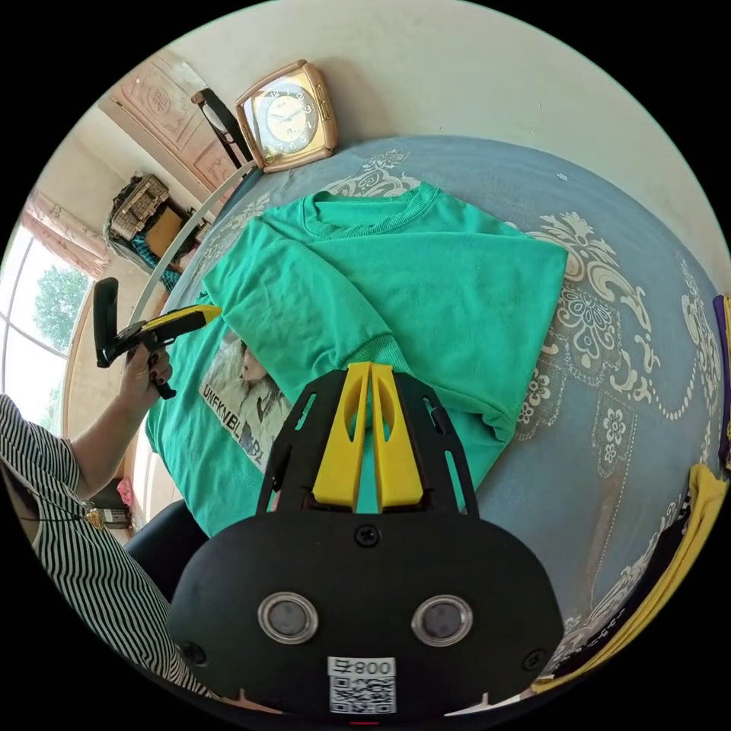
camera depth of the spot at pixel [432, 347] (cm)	23.0
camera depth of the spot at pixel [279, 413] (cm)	27.4
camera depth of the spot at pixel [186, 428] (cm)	33.2
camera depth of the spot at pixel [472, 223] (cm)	25.0
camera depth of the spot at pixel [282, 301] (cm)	32.2
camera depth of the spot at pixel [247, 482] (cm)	25.0
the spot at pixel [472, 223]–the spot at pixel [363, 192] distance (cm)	27.1
